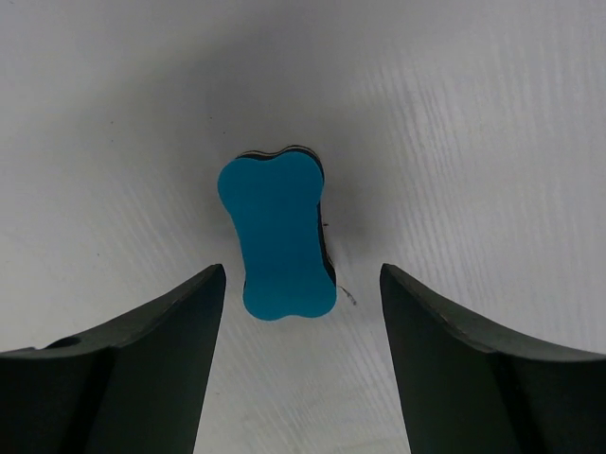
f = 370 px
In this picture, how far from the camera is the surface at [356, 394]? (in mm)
197
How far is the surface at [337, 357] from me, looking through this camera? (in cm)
18.8
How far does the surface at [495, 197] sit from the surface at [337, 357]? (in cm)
10.6
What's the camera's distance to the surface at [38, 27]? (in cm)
13.5
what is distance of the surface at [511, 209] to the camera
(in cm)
15.4
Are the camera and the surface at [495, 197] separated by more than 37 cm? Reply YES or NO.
NO
